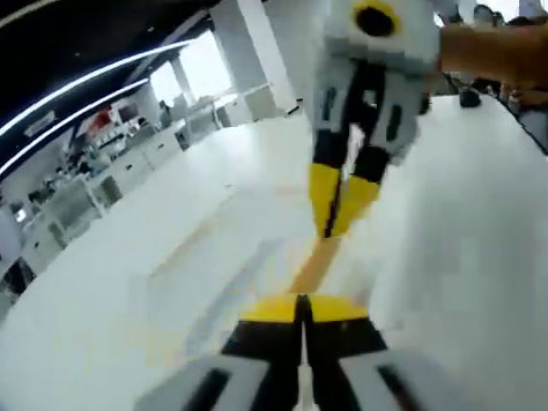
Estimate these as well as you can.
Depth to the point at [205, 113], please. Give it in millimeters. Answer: 2517
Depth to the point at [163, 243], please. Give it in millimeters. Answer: 420
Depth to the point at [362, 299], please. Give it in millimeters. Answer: 202
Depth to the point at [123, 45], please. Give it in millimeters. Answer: 3144
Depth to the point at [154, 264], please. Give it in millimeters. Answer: 369
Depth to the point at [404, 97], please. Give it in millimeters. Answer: 133
